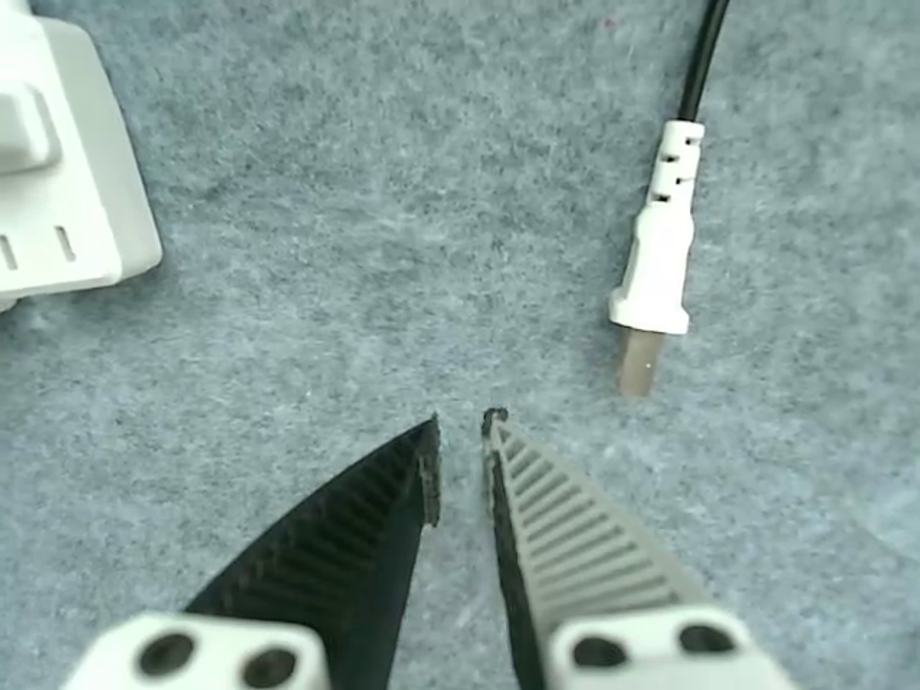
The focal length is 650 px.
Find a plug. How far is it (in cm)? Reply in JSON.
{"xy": [647, 302], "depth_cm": 12.0}
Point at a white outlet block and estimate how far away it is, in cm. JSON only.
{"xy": [78, 230], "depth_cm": 12.2}
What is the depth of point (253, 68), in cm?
12.7
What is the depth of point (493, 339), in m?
0.147
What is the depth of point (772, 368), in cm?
14.6
